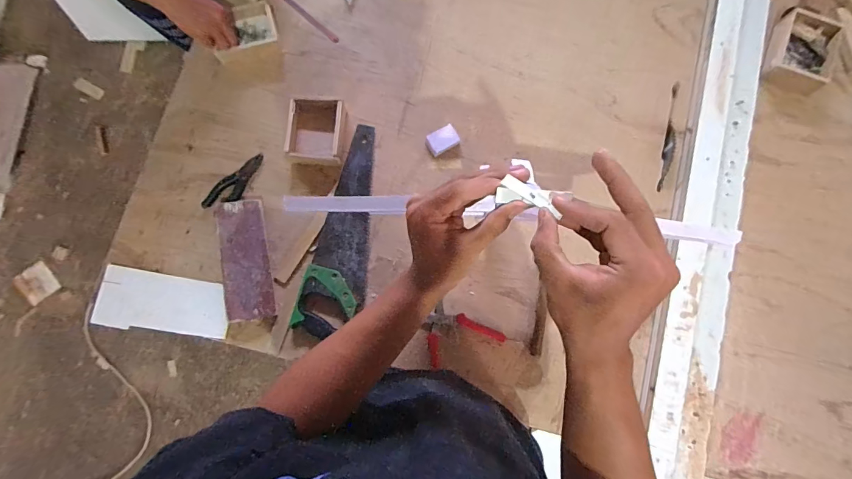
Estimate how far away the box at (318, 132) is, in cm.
76.5
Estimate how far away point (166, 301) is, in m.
0.726
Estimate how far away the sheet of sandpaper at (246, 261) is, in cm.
73.2
